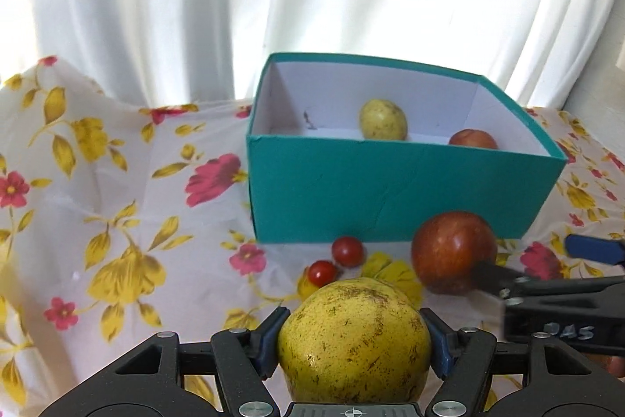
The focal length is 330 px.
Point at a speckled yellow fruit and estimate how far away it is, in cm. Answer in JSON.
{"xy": [354, 340], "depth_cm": 9.7}
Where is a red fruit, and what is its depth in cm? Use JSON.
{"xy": [473, 138], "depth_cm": 35.8}
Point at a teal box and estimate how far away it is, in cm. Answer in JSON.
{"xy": [395, 191], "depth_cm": 25.8}
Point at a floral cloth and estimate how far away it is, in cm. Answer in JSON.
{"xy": [110, 217], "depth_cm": 26.7}
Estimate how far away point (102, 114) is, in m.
0.295
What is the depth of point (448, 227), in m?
0.246
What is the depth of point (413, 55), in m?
0.504
